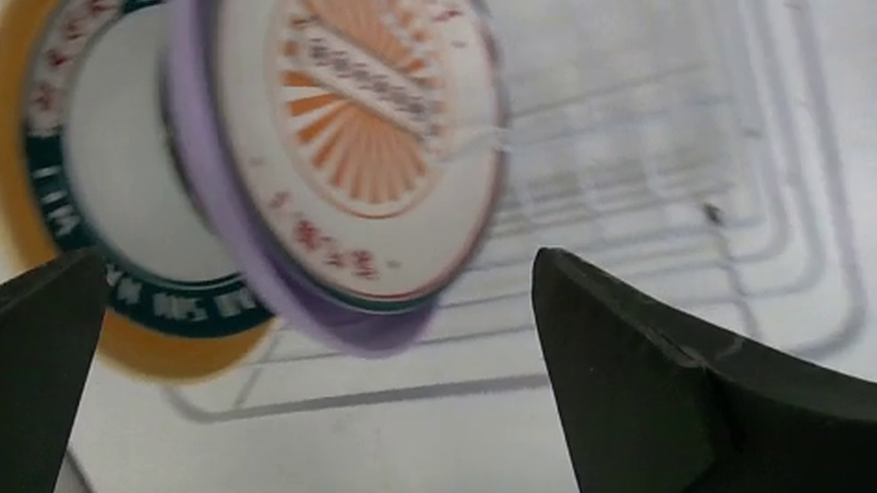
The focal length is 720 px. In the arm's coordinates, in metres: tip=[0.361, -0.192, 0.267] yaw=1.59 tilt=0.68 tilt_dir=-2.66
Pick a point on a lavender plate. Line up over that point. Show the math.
Lavender plate: pixel (355, 331)
Going straight down, the gripper lands at: (487, 88)
Error right in the picture ≈ -0.024 m
Error up in the picture ≈ -0.070 m
Picture right, in the arm's axes = (cos(yaw), sin(yaw)) = (cos(1.59), sin(1.59)) = (-0.019, 1.000)
Picture up, in the arm's axes = (-sin(yaw), cos(yaw)) = (-1.000, -0.019)
Move = error right × picture right + error up × picture up = -0.024 × (-0.019, 1.000) + (-0.070) × (-1.000, -0.019) = (0.070, -0.023) m
New position = tip + move = (0.361, -0.192) + (0.070, -0.023) = (0.431, -0.215) m
Distance to move = √(0.070² + (-0.023)²) = 0.074 m
Lined up before the move (within 0.02 m)? 0.074 ≥ 0.02, so no
